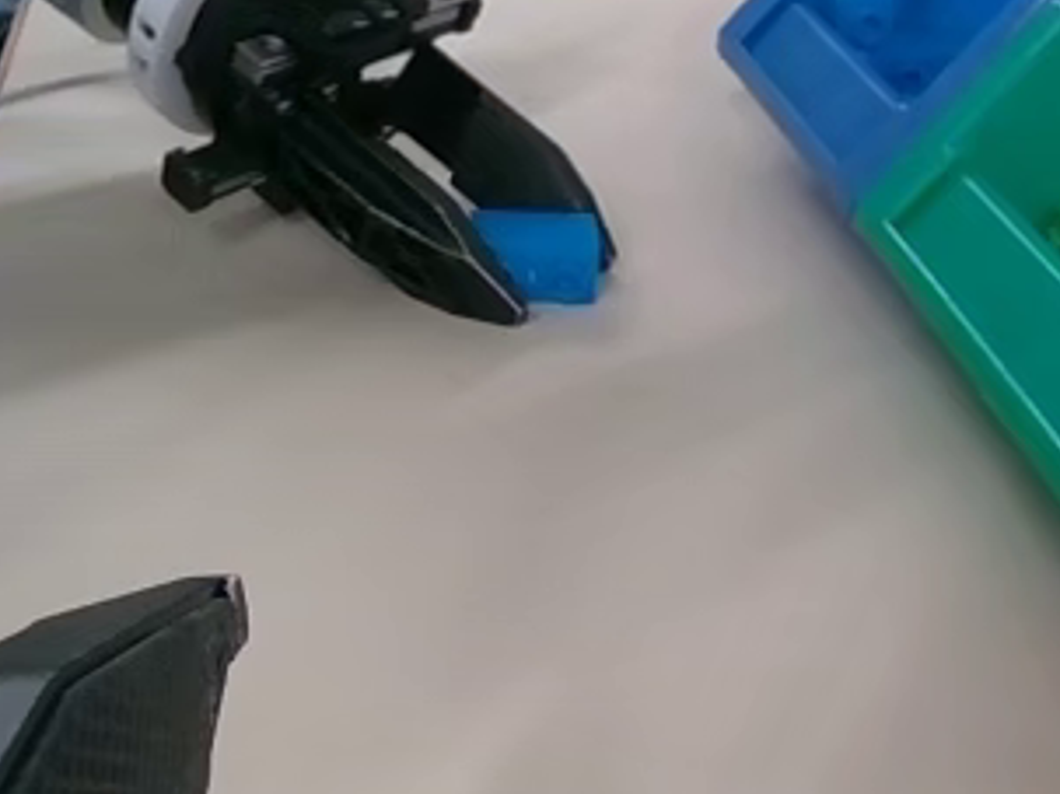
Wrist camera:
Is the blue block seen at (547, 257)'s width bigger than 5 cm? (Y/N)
N
